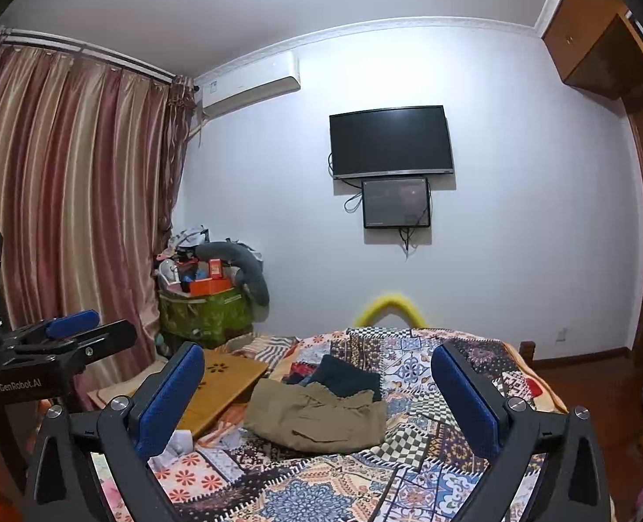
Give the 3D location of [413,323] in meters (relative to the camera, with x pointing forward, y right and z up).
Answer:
(1.604, 0.581, -0.390)

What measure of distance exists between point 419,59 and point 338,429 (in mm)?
2044

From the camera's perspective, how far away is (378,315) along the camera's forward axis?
5.495 feet

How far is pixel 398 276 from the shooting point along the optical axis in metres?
1.632

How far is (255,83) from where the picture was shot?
1645 mm

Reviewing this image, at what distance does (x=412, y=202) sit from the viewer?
58.23 inches

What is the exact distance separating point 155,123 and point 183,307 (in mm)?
1508

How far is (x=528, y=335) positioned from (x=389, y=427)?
1.536m

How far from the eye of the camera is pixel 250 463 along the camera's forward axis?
1.418ft

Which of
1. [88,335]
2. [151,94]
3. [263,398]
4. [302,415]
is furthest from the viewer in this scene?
[151,94]

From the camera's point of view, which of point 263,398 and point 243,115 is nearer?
point 263,398

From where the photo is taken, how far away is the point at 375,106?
154.0 cm

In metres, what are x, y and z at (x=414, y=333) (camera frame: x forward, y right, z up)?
(0.935, 0.343, -0.266)

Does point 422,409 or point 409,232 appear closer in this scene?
point 422,409

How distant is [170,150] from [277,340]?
69.36 inches

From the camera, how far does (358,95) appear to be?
1.564 metres

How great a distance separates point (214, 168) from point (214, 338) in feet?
4.372

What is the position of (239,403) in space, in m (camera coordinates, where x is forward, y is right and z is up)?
(0.748, -0.259, -0.452)

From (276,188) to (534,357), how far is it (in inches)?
86.02

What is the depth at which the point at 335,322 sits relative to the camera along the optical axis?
179.6 cm

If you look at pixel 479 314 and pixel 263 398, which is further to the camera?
pixel 479 314

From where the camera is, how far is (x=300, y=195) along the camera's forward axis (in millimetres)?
1783

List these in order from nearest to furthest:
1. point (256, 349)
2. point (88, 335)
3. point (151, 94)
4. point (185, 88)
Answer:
point (88, 335) → point (256, 349) → point (151, 94) → point (185, 88)
